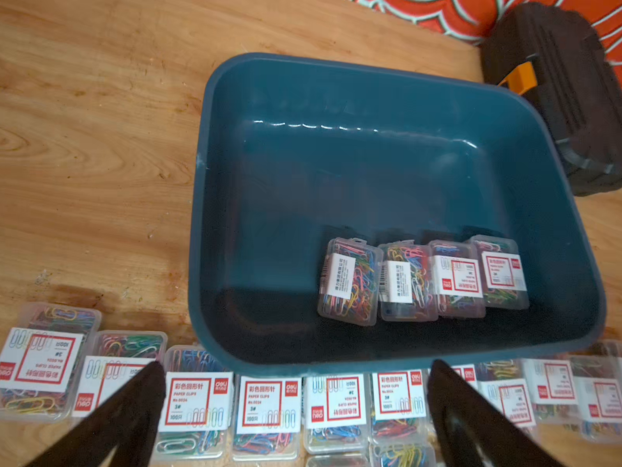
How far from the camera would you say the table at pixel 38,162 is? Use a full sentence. In camera coordinates, the table at pixel 38,162 has a depth of 227 millimeters.
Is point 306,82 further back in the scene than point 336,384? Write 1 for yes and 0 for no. 1
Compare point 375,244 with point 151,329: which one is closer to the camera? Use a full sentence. Of point 375,244 and point 151,329, the one in front from the camera's view is point 151,329.
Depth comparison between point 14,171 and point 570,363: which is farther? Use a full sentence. Between point 14,171 and point 570,363, the more distant from the lens is point 570,363.
